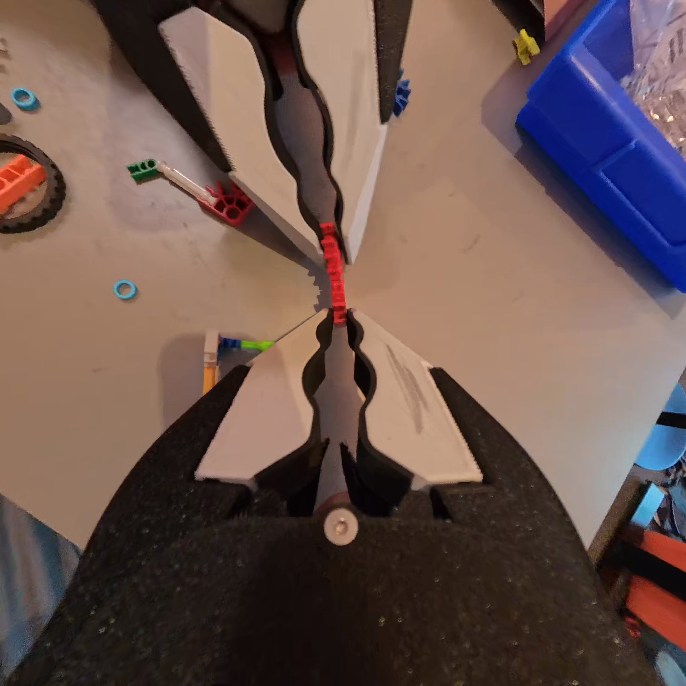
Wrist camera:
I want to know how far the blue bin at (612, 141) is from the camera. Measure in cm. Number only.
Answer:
16.3
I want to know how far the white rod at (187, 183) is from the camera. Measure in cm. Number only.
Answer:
14.8
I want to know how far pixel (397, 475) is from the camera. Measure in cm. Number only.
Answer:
6.8
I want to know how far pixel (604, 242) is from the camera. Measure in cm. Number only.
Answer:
21.2
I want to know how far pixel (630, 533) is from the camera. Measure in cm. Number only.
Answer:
102.6
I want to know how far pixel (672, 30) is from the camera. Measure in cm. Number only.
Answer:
16.4
